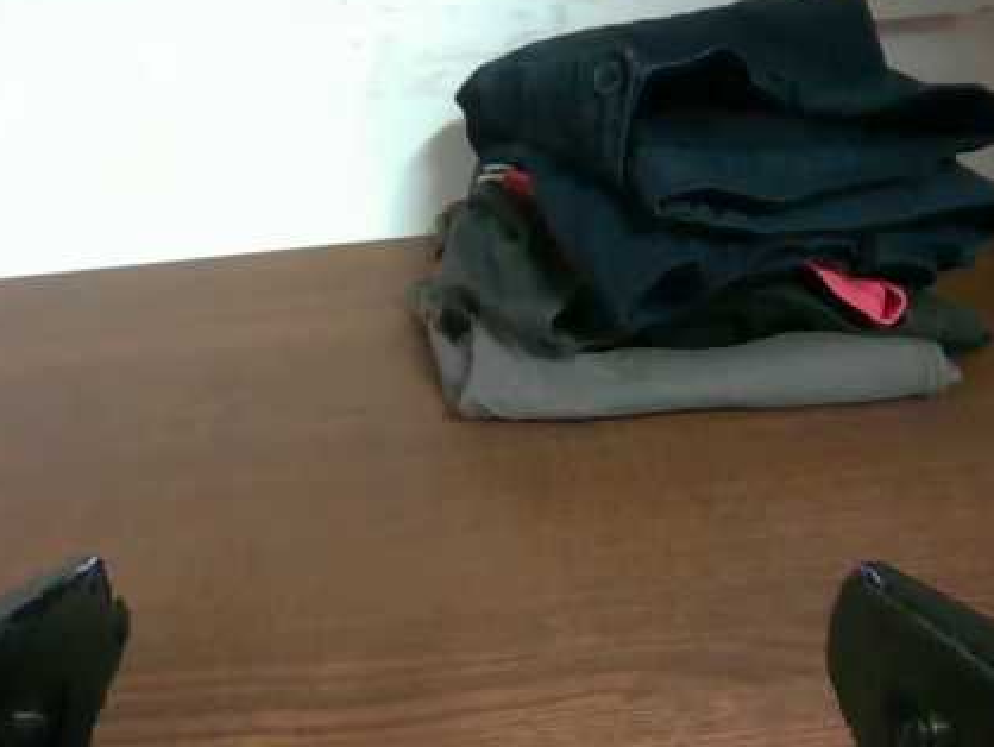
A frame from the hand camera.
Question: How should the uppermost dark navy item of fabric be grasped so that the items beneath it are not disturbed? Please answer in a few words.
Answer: Pinch only its top layer and lift gently.

Question: In the approach direction, what's the distance between the fingertips and the spot near (x=862, y=289)?
Answer: Ignoring sideways offset, the spot near (x=862, y=289) is ahead of the fingertips along the tool axis by 0.293 metres.

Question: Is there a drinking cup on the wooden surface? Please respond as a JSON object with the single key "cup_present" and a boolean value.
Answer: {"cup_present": false}

Question: Which way should I jog the tool to line it up with the spot near (x=862, y=289), left or right?
Answer: With respect to the fingers, the spot near (x=862, y=289) is located on the right.

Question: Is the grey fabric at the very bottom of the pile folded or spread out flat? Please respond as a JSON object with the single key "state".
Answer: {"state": "folded"}

